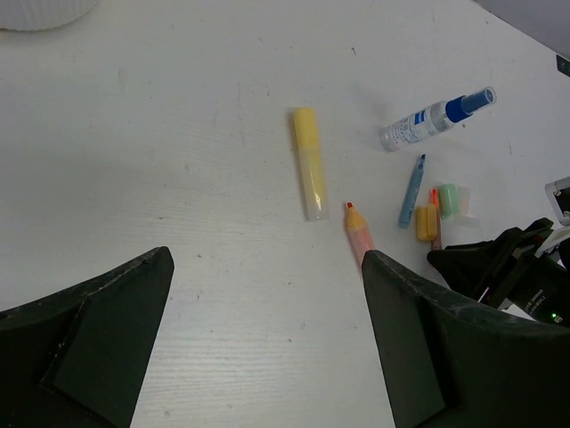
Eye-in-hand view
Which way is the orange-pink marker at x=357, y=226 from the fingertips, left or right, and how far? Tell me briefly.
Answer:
That's 0.090 meters to the right.
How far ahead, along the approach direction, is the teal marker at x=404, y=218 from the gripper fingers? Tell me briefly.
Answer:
0.184 meters.
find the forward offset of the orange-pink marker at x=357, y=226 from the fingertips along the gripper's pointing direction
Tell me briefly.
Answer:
0.152 meters more.
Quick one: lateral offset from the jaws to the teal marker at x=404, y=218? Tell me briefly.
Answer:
Best guess: 0.156 meters to the right.
